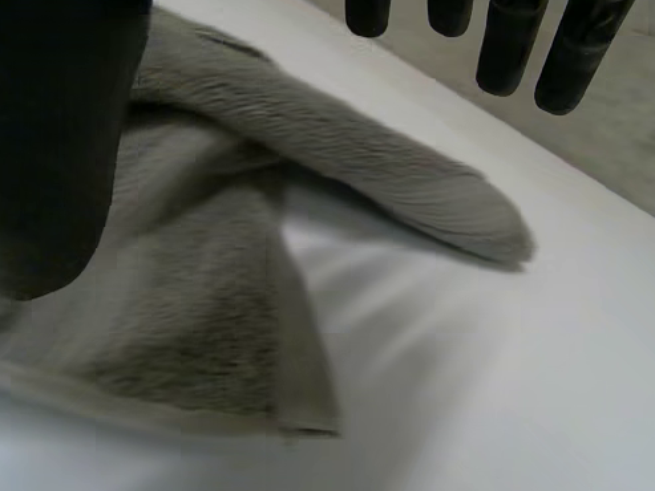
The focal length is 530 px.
far object point <370, 105> vs point <452, 72>	Point <452, 72>.
point <623, 104> observed depth	59 cm.
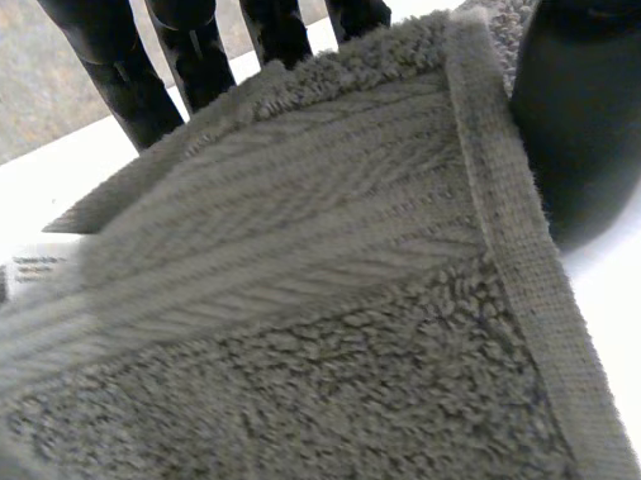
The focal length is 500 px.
point <6, 24> observed depth	57 cm.
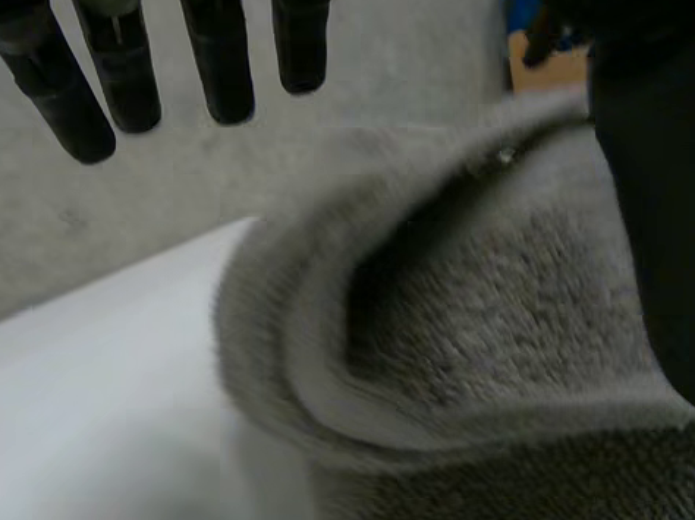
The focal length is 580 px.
point <194, 114> observed depth	73 cm.
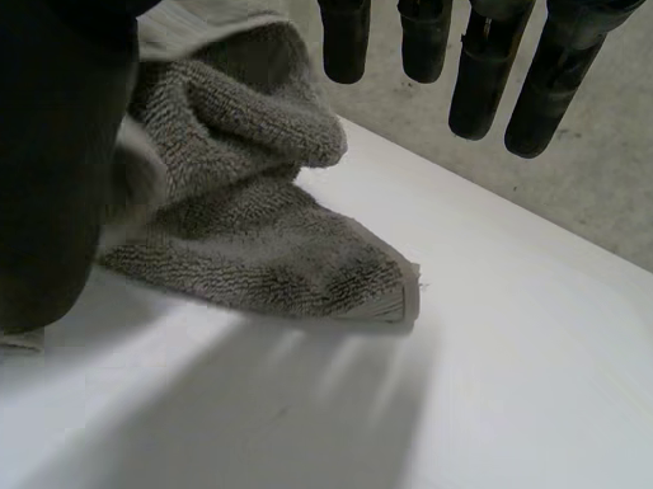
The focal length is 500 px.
point <499, 447> observed depth	22 cm.
